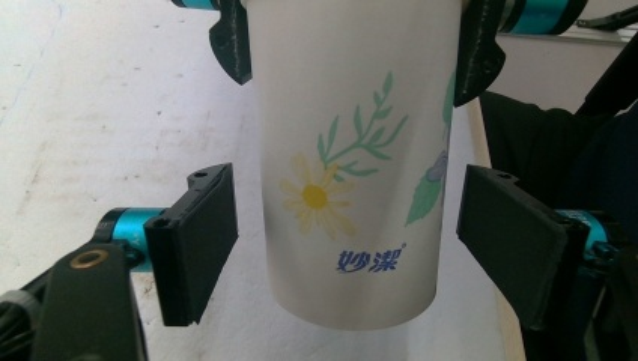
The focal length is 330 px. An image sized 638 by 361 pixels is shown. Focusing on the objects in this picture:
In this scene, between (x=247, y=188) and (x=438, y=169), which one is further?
(x=247, y=188)

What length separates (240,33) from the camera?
96mm

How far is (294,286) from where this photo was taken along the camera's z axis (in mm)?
87

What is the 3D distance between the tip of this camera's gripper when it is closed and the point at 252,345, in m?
0.092

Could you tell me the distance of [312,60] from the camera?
0.065m

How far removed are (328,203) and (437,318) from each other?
0.118 meters

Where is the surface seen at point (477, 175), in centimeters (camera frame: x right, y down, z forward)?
(4.5, -0.1, 9.3)

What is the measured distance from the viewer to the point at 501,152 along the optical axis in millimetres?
318

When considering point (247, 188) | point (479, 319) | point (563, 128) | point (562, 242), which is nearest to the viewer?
point (562, 242)

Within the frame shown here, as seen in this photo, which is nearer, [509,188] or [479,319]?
[509,188]

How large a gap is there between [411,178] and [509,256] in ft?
0.109

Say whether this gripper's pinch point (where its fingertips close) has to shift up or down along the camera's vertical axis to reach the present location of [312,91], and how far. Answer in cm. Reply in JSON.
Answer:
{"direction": "up", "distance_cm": 2.4}

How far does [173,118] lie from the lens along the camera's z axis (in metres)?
0.210

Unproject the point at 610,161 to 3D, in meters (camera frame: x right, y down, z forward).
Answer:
(0.227, -0.014, 0.253)

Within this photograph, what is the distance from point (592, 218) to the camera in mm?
71

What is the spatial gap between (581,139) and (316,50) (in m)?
0.361

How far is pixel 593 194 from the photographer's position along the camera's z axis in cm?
25.5

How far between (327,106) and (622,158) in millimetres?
291

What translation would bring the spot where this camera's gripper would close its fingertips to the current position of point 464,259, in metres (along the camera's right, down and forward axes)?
(0.066, 0.034, 0.056)

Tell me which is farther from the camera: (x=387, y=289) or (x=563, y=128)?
(x=563, y=128)

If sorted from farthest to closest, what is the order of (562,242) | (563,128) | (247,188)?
(563,128)
(247,188)
(562,242)

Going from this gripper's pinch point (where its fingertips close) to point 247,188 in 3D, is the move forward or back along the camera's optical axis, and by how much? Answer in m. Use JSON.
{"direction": "forward", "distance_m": 0.075}

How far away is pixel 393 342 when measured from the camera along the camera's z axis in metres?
0.154

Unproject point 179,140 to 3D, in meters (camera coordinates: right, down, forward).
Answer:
(-0.087, -0.025, 0.203)

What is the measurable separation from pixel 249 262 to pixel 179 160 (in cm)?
7.7

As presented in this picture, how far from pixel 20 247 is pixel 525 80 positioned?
1.163 meters

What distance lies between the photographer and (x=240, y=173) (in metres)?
0.193
